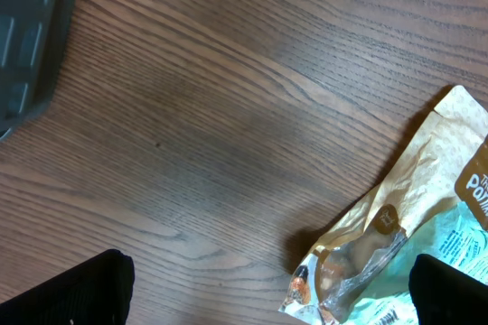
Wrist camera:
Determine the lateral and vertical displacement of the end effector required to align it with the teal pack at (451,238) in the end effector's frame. Right: 12.6 centimeters / down: 6.2 centimeters
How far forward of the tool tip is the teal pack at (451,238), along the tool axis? 8.5 centimeters
